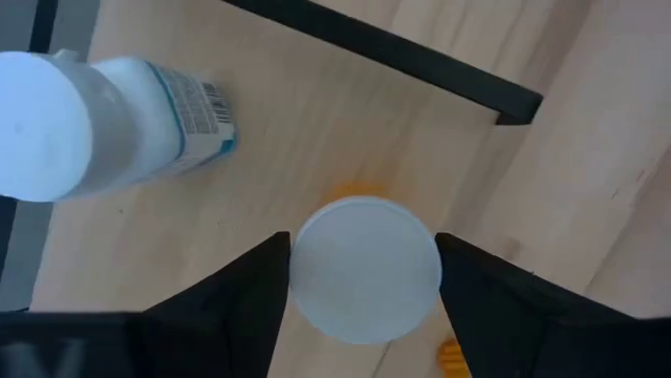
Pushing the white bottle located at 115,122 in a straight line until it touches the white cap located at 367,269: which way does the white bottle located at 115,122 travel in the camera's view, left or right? right
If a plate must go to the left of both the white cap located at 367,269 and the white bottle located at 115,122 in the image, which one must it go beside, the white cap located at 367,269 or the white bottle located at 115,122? the white bottle
